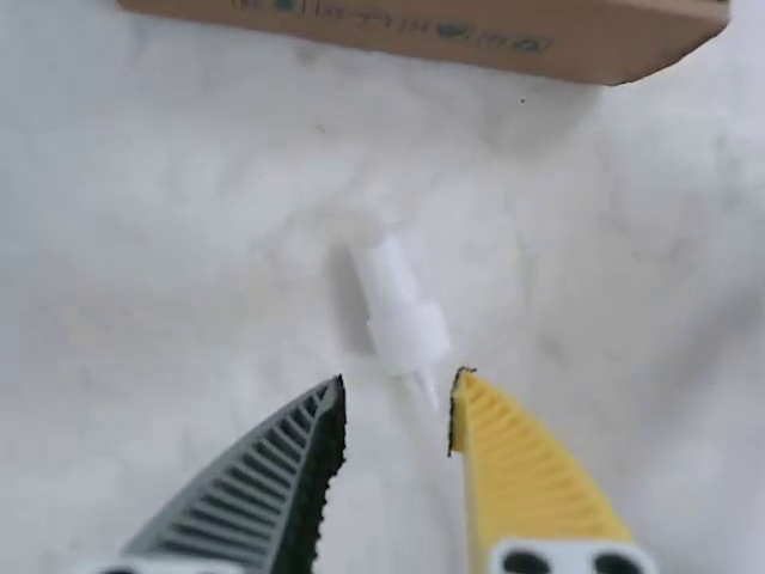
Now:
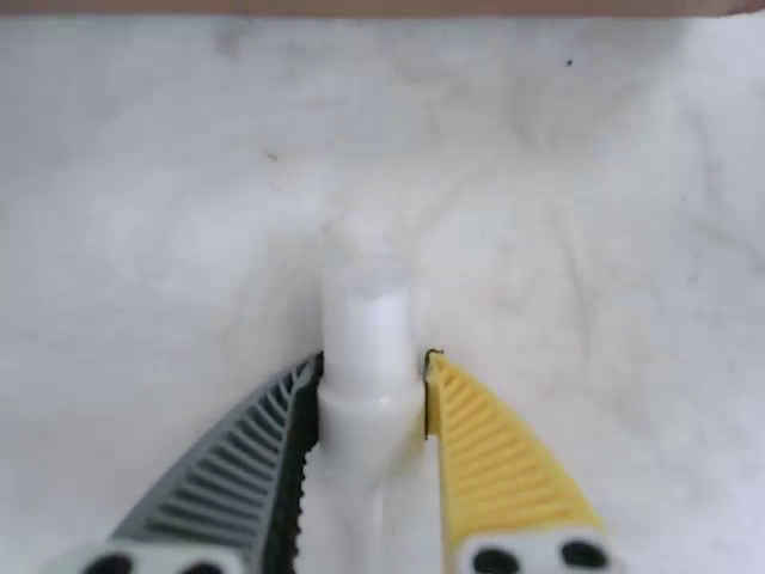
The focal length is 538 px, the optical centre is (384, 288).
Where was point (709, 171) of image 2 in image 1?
[611, 190]
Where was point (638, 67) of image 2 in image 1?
[566, 111]
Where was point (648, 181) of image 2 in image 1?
[568, 191]
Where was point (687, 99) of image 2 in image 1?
[599, 138]
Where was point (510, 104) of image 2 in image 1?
[477, 125]
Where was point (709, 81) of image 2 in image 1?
[614, 127]
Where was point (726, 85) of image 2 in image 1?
[626, 131]
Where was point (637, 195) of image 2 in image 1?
[560, 200]
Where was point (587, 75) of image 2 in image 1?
[531, 112]
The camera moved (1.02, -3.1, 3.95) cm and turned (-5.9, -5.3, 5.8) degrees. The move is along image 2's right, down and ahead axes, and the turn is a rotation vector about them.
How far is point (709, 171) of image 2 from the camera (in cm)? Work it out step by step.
Match in image 1: (611, 190)
Lens distortion: small
With the camera's turn undone = (611, 190) rotated by (5.9, 5.3, -5.8) degrees = (664, 99)
Disparity in y = 99 - 171 = -72 px
Pixels from centre = 99 - 288 = -189 px
Depth = (focal length · move down - pixels from centre · move ahead) / disparity = (538 · (-3.1) - (-189) · 3.95) / (-72) = (-1667.8 - (-746.55)) / (-72) = -921.25 / (-72) = 12.8 cm
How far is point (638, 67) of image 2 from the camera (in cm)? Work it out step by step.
Match in image 1: (566, 111)
Lens distortion: small
With the camera's turn undone = (566, 111) rotated by (5.9, 5.3, -5.8) degrees = (609, 18)
Disparity in y = 18 - 67 = -49 px
Pixels from centre = 18 - 288 = -270 px
Depth = (focal length · move down - pixels from centre · move ahead) / disparity = (538 · (-3.1) - (-270) · 3.95) / (-49) = (-1667.8 - (-1066.5)) / (-49) = -601.3 / (-49) = 12.3 cm
